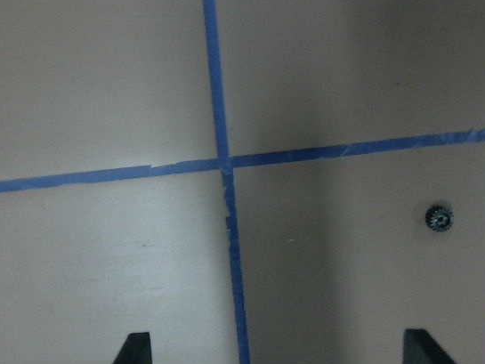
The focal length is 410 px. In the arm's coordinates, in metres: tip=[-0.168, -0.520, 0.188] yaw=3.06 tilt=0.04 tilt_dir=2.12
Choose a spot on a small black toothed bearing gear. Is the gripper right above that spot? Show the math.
Small black toothed bearing gear: pixel (439, 215)
Going straight down, the gripper lands at: (253, 223)
Offset right in the image ≈ 0.162 m
Offset up in the image ≈ 0.004 m
Image right, in the arm's axes = (cos(yaw), sin(yaw)) = (cos(3.06), sin(3.06)) = (-0.997, 0.082)
Image up, in the arm's axes = (-sin(yaw), cos(yaw)) = (-0.082, -0.997)
Move = offset right × image right + offset up × image up = 0.162 × (-0.997, 0.082) + 0.004 × (-0.082, -0.997) = (-0.162, 0.009) m
New position = tip + move = (-0.168, -0.520) + (-0.162, 0.009) = (-0.330, -0.511) m
Distance to move = √((-0.162)² + 0.009²) = 0.162 m
Lined up (within 0.02 m)? 0.162 ≥ 0.02, so no
